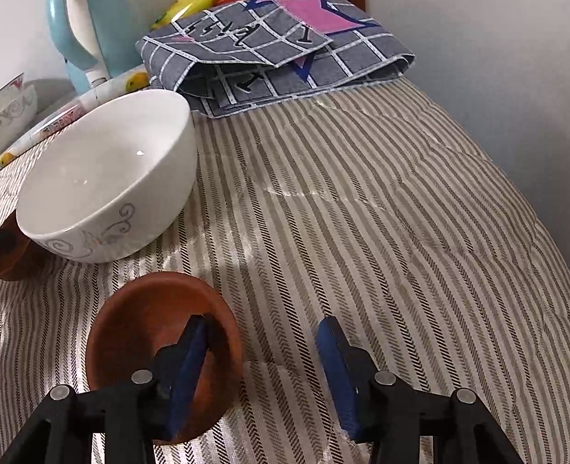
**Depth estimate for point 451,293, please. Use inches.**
Somewhere near 5.1 in.

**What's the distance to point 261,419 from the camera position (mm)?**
Approximately 102 mm.

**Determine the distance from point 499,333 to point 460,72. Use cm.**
Roughly 34.7 cm.

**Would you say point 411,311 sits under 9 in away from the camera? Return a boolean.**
True

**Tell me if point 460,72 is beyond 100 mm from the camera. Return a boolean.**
True

